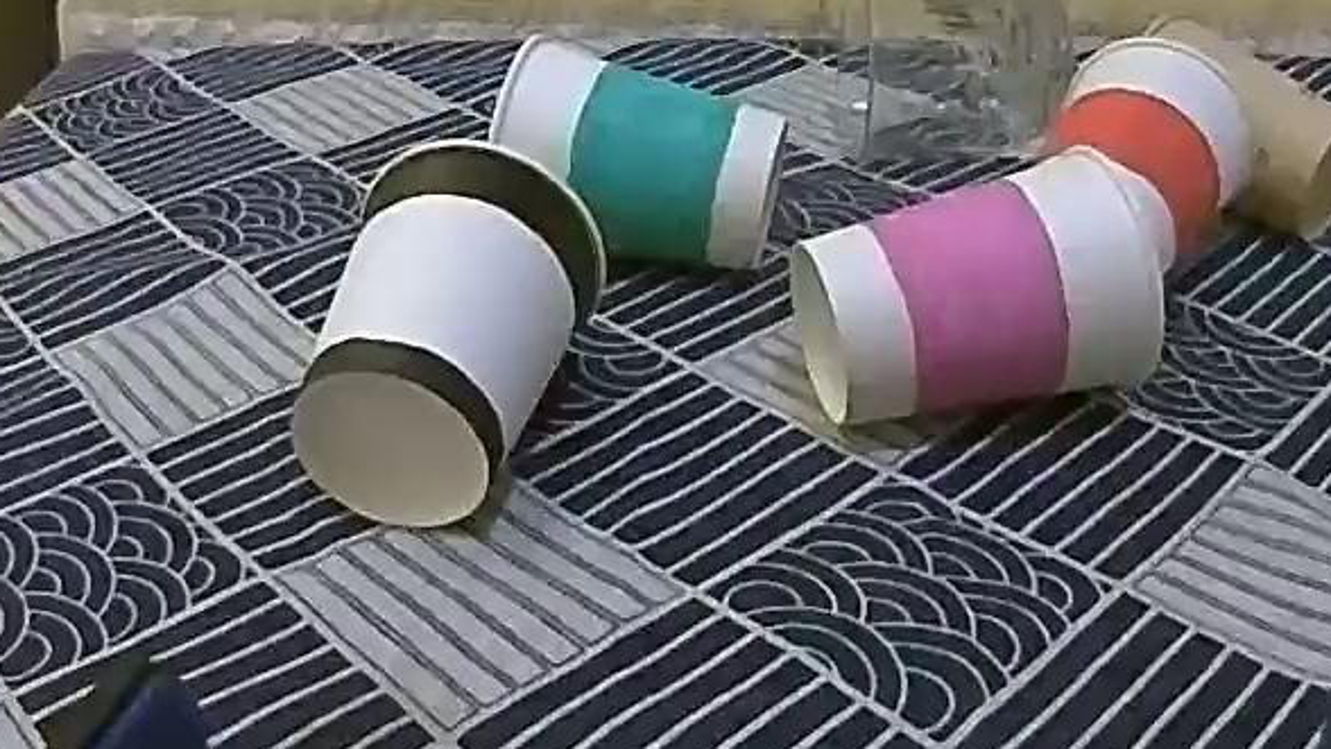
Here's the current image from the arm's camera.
To crop this photo so the pink cup at pixel (1022, 286) is cut out but the teal-banded cup at pixel (671, 164) stays in, which side should be trimmed: left or right? right
To set a cup at the far left of the pair in the image, next to which object should it go, the black-banded paper cup at pixel (469, 286) or the teal-banded cup at pixel (671, 164)? the black-banded paper cup
Reading the photo as a north-up map, which of the teal-banded cup at pixel (671, 164) or the black-banded paper cup at pixel (469, 286) would you reach first when walking in from its southern edge? the black-banded paper cup
Reading the scene right to left like a line of text, which comes first, the black-banded paper cup at pixel (469, 286) or the pink cup at pixel (1022, 286)? the pink cup
